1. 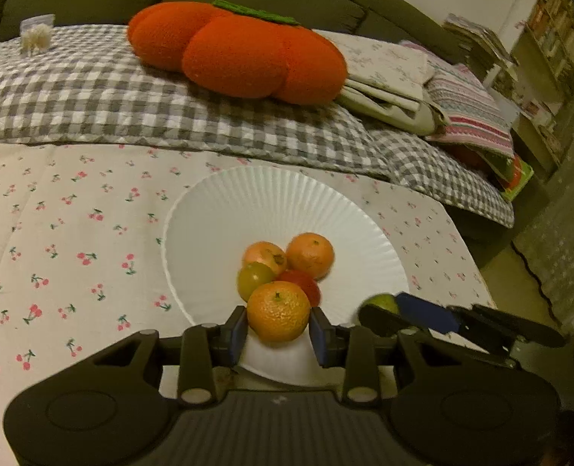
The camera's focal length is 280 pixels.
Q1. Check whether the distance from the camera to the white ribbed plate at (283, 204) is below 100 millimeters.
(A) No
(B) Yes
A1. A

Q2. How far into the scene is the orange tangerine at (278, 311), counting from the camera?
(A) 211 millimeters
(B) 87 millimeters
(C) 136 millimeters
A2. C

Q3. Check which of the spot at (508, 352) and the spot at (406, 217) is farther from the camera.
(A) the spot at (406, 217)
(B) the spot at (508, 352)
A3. A

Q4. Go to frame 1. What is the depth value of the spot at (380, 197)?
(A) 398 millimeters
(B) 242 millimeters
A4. A

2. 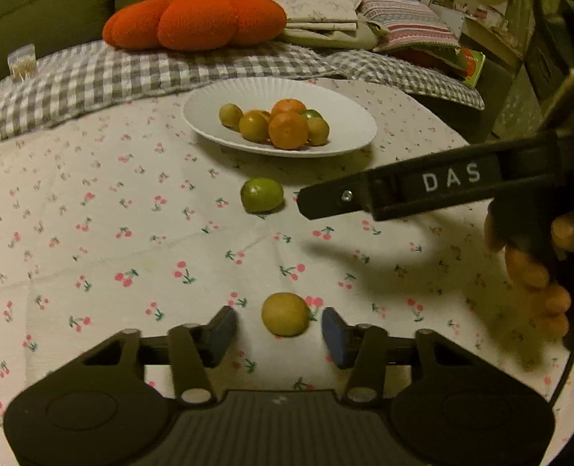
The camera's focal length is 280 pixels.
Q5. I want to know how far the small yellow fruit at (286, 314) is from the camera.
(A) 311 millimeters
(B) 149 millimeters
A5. B

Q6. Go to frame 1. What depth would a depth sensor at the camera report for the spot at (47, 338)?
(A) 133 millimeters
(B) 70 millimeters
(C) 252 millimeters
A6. A

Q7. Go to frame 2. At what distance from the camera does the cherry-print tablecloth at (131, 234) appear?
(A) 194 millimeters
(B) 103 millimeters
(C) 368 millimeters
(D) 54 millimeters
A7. A

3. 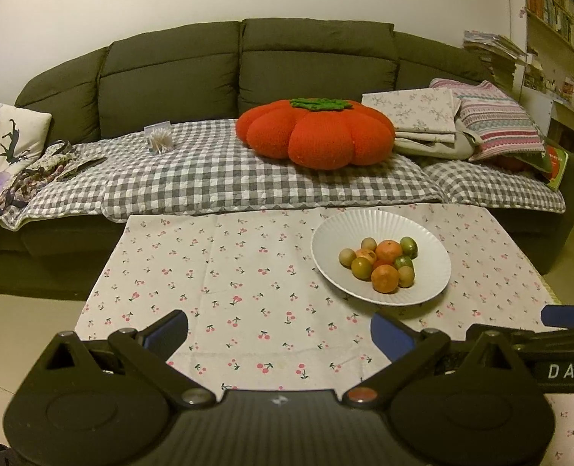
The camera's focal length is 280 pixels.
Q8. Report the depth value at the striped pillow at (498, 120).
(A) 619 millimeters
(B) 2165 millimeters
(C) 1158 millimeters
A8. A

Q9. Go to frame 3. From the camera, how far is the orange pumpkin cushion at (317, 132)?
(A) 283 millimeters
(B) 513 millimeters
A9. B

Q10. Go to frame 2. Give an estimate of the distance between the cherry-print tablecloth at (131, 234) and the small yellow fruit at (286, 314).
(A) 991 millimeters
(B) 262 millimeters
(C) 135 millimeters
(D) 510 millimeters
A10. C

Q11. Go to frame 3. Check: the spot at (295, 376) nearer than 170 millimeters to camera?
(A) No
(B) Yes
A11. A

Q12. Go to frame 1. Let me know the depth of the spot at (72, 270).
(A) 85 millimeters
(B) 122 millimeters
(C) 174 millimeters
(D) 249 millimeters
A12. C

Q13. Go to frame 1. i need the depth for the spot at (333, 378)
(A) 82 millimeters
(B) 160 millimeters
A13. B

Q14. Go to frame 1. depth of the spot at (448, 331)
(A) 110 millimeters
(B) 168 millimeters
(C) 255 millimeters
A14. B

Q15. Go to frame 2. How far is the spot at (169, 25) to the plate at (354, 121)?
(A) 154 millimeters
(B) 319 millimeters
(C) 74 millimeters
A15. B

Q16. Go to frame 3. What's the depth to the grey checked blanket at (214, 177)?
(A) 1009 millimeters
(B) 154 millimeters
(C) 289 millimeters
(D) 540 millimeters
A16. D

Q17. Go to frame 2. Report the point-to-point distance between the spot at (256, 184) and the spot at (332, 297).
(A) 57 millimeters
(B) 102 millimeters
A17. B

